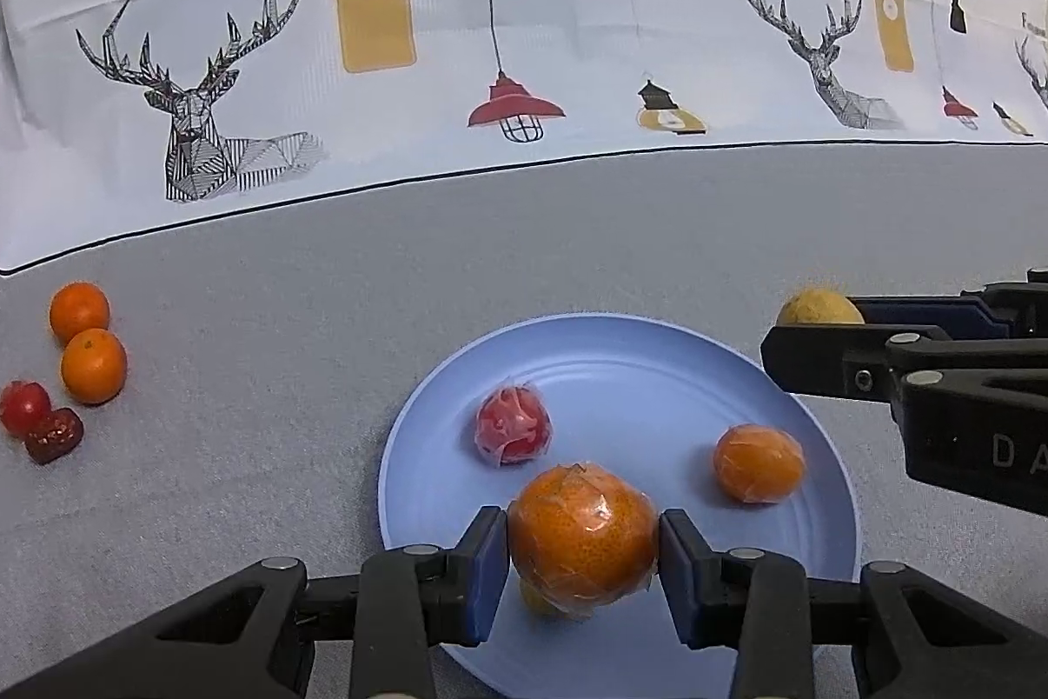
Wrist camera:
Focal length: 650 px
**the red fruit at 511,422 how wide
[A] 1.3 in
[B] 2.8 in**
[A]

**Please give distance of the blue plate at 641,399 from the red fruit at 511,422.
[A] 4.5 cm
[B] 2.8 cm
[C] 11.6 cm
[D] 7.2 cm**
[D]

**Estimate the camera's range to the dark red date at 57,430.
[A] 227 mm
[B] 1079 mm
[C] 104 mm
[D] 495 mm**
[A]

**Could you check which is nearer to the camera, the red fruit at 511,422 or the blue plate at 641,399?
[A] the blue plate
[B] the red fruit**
[B]

